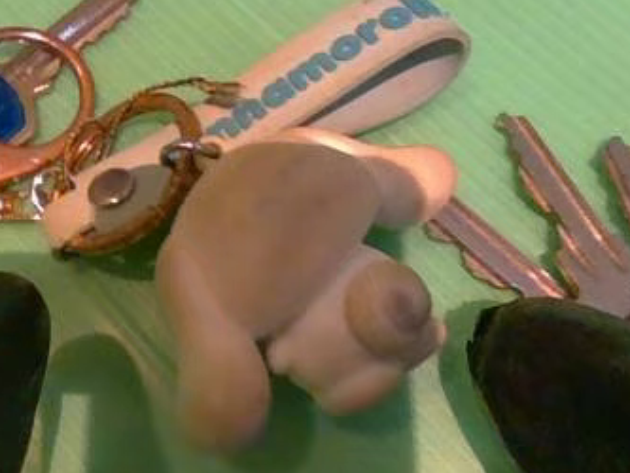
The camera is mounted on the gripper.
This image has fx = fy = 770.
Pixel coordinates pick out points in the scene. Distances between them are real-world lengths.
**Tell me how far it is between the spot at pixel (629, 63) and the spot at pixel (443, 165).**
4.7 cm.

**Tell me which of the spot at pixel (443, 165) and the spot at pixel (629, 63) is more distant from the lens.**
The spot at pixel (629, 63).

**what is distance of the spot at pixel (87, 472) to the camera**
11.1 cm.

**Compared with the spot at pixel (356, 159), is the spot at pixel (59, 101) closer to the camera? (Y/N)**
N.

